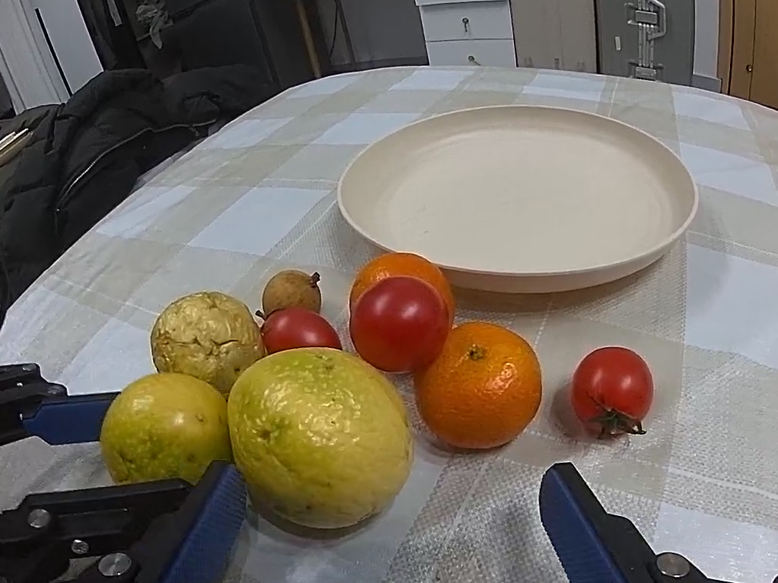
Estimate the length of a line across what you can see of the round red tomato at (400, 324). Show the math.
Actual size ≈ 3.2 cm
Endpoints: (355, 304), (443, 343)
Apparent size = √((443 - 355)² + (343 - 304)²) = 96 px
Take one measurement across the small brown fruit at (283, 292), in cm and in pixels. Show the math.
Actual size ≈ 2.4 cm
Endpoints: (262, 294), (319, 289)
Apparent size = √((319 - 262)² + (294 - 289)²) = 57 px
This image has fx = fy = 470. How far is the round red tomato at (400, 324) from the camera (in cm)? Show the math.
Distance = focal length × actual size / apparent size = 470 × 3.2 / 96 = 15.7 cm
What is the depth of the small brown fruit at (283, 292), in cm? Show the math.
Distance = focal length × actual size / apparent size = 470 × 2.4 / 57 = 19.8 cm
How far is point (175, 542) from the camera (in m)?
0.074
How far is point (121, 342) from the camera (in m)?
0.234
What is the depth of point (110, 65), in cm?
196.8
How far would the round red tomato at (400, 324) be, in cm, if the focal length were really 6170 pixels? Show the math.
Distance = focal length × actual size / apparent size = 6170 × 3.2 / 96 = 205.7 cm
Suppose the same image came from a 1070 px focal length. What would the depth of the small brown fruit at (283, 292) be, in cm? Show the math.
Distance = focal length × actual size / apparent size = 1070 × 2.4 / 57 = 45.1 cm
